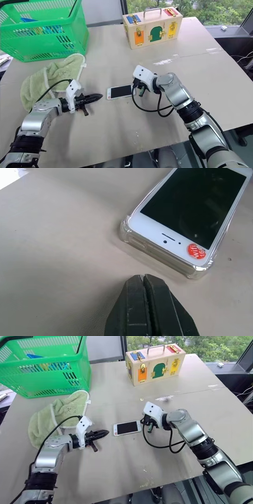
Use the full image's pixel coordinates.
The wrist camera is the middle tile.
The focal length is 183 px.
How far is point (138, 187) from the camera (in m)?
0.14
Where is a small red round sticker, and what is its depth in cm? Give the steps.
Position in the image: (195, 250)
Endpoints: (187, 246), (204, 258)
Apparent size = sqrt((204 - 187)**2 + (258 - 246)**2) = 21 px
True size ~ 1.2 cm
Distance from the camera = focal length * true size / apparent size = 183 * 1.2 / 21 = 10.5 cm
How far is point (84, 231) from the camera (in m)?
0.12
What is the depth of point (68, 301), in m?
0.10
